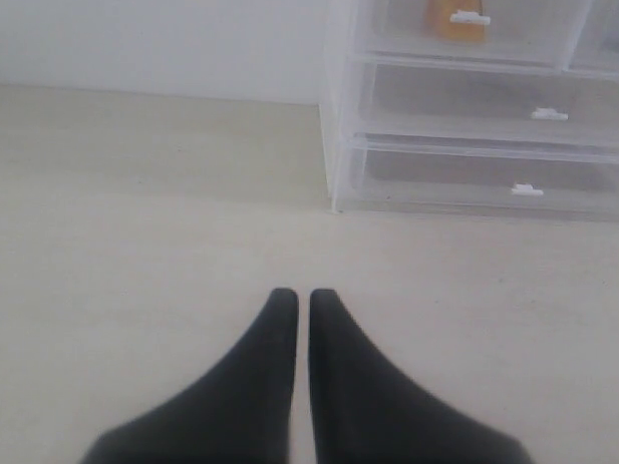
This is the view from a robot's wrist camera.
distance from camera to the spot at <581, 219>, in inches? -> About 18.7in.
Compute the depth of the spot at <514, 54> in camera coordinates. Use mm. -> Depth: 371mm.
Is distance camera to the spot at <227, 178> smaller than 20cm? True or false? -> False
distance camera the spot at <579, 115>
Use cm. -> 41.7cm or so.
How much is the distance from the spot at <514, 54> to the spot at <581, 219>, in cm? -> Approximately 19.1cm.
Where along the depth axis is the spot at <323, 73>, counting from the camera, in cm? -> It's about 53.2cm away.
